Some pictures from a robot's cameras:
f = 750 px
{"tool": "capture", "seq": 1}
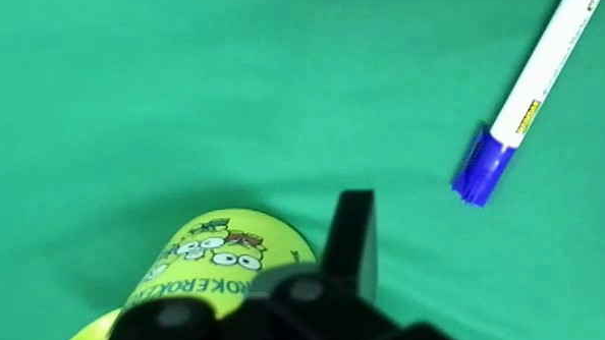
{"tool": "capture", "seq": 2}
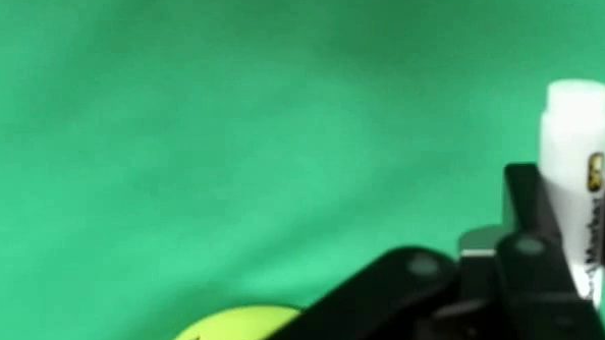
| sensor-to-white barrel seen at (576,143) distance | 14.7 cm. |
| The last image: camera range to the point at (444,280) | 11.5 cm. |
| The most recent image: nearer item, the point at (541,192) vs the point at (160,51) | The point at (541,192). |
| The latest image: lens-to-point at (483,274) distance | 12.6 cm. |
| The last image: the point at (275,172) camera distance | 26.2 cm. |
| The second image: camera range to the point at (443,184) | 25.8 cm. |
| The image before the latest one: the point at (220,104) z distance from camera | 37.8 cm. |
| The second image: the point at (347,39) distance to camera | 24.2 cm. |
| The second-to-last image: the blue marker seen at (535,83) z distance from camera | 34.0 cm. |
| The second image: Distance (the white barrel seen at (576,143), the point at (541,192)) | 1.3 cm. |
